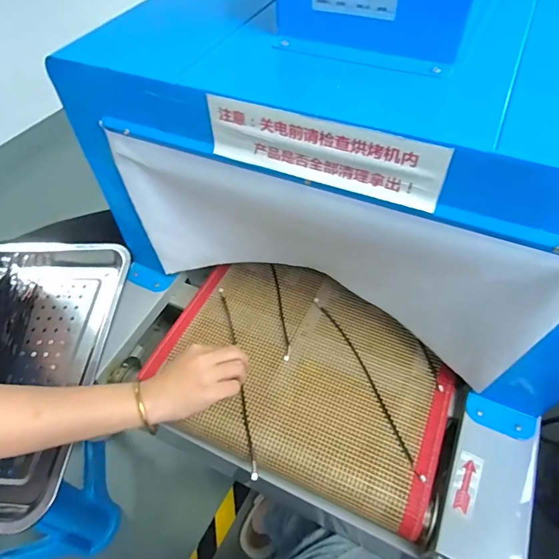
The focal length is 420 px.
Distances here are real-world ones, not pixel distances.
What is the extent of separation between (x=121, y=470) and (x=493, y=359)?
96.4 cm

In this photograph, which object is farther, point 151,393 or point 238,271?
point 238,271

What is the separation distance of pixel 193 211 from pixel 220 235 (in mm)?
52

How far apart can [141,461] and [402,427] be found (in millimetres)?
794

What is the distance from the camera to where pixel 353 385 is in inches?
21.75

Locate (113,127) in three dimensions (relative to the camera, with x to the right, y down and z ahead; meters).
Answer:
(-0.182, -0.166, 0.459)

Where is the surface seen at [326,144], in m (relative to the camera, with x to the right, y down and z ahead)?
(0.040, -0.115, 0.357)

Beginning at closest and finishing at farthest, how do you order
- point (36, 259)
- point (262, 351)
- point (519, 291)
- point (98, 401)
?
point (519, 291), point (98, 401), point (262, 351), point (36, 259)

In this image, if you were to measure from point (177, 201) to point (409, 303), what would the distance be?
1.079 feet

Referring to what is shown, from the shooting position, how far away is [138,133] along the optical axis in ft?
1.471

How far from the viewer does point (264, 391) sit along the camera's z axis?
1.799 ft

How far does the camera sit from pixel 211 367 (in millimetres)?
493

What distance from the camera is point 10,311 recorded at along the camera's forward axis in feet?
2.004

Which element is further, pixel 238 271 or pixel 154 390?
pixel 238 271

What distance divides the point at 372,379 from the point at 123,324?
1.177 ft

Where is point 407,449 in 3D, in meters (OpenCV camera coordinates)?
(0.151, 0.201, 0.496)

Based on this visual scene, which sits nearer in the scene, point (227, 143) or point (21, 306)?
point (227, 143)

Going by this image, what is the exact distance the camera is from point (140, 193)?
535 millimetres

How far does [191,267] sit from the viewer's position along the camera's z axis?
631 mm

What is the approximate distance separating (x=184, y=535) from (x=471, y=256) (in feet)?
2.993

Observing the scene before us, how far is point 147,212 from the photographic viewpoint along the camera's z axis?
0.558 m

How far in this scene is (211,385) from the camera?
1.607 feet

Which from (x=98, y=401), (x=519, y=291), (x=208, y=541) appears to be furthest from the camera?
(x=208, y=541)
